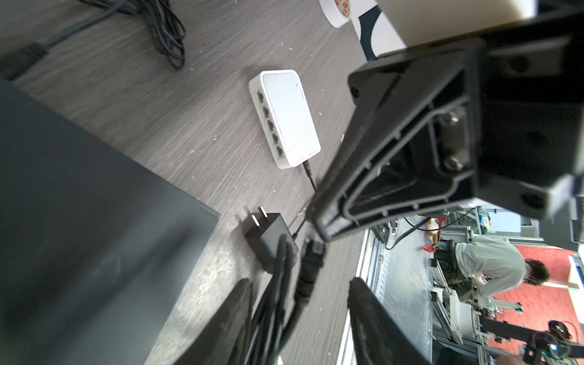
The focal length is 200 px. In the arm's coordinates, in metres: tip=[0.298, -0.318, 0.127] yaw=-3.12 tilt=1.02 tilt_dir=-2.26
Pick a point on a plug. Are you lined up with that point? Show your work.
Plug: at (262, 236)
Going straight down, the gripper lands at: (271, 285)
Offset right in the image ≈ 0.048 m (as if seen from straight overhead; perspective puts the point's pixel left of the landing spot)
Offset up in the image ≈ 0.020 m
Image right, in the arm's axes = (cos(yaw), sin(yaw)) = (cos(-3.12), sin(-3.12)) = (-1.000, -0.022)
Image up, in the arm's axes = (-sin(yaw), cos(yaw)) = (0.022, -1.000)
Move = offset right × image right + offset up × image up = 0.048 × (-1.000, -0.022) + 0.020 × (0.022, -1.000) = (-0.048, -0.021) m
New position = tip + move = (0.298, -0.318) + (-0.048, -0.021) = (0.250, -0.339) m
Distance to move = √((-0.048)² + (-0.021)²) = 0.052 m
Lined up (within 0.02 m)? 0.052 ≥ 0.02, so no
